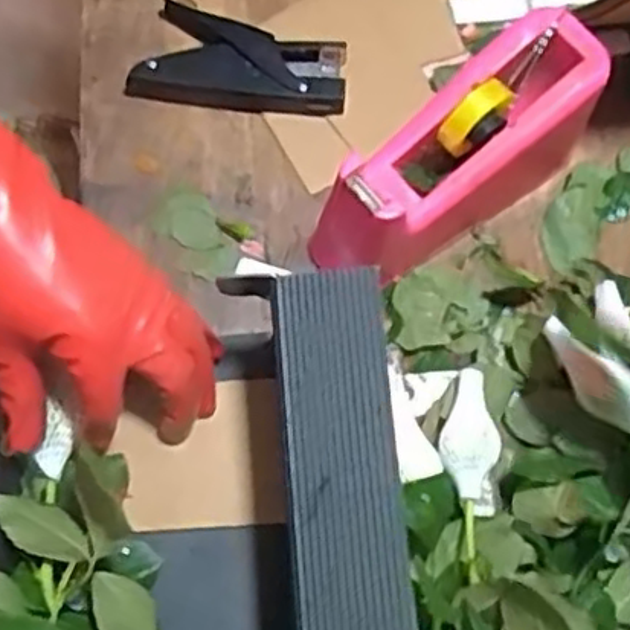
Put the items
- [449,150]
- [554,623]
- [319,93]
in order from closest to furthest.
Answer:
[554,623] → [449,150] → [319,93]

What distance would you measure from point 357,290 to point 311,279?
2.2 centimetres

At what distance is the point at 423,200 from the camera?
1.861ft

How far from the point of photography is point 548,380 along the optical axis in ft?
1.930

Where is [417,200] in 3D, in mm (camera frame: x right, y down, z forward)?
(65, -73, 566)

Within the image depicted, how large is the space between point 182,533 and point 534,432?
0.239 meters

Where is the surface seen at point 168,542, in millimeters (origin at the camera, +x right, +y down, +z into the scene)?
(-79, 122, 473)

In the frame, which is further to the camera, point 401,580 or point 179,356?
point 179,356

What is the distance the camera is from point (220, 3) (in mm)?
695

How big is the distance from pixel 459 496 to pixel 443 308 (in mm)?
143

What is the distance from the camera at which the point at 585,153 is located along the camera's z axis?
2.123 feet

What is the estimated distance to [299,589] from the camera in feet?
1.259

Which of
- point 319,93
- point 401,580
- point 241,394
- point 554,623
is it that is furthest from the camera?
point 319,93

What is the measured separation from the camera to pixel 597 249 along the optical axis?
0.623 meters

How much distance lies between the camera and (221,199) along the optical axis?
63.3 centimetres

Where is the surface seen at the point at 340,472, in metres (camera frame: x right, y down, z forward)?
(0.011, 0.070, 0.395)

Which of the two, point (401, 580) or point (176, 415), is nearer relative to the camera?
point (401, 580)

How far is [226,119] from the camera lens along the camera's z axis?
0.651m

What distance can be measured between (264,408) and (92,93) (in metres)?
0.306

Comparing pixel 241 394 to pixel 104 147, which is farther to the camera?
pixel 104 147

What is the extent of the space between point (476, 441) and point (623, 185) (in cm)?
23.9

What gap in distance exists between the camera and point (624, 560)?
0.529m

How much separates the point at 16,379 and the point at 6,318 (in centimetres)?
3.9
